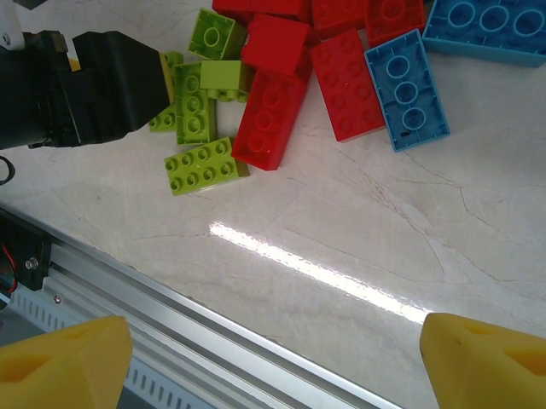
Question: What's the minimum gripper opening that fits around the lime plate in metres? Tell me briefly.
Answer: 0.031 m or so.

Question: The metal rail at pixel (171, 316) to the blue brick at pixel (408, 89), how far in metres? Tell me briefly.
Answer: Best guess: 0.273 m.

